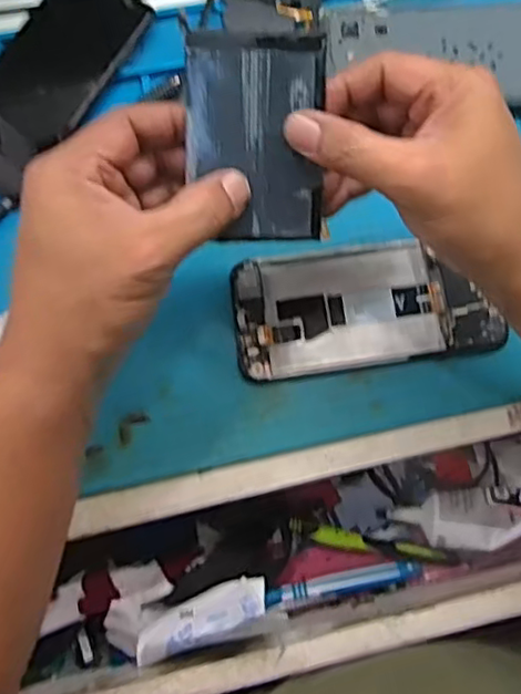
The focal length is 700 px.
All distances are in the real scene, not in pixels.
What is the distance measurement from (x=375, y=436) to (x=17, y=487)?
0.674 ft

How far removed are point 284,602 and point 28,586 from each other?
0.667 feet

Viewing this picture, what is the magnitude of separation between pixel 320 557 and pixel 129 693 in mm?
151

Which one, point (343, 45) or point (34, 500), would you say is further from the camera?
point (343, 45)

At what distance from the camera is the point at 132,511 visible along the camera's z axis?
43.3cm

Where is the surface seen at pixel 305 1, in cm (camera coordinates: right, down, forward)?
(3.2, -25.1, 47.4)

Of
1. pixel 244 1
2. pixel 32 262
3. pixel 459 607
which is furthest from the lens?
pixel 244 1

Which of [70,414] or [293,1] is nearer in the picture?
[70,414]

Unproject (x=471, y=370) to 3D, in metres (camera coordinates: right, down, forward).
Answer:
(0.133, 0.014, 0.432)

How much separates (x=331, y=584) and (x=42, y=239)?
317 millimetres

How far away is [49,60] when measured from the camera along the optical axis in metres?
0.678

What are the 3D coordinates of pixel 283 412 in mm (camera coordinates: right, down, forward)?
(15, 38, 432)

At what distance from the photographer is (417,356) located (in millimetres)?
432

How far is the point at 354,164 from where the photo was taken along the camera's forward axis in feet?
1.023

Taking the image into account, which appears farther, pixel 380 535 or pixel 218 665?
pixel 380 535

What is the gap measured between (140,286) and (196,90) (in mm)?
100

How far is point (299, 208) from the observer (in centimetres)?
35.1

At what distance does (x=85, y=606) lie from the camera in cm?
48.2

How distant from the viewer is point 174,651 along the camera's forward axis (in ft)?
1.455

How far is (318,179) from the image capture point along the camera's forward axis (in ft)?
1.133

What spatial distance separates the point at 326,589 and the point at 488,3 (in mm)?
427

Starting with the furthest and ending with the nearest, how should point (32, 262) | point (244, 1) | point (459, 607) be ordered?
point (244, 1)
point (459, 607)
point (32, 262)

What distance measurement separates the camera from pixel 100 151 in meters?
0.321
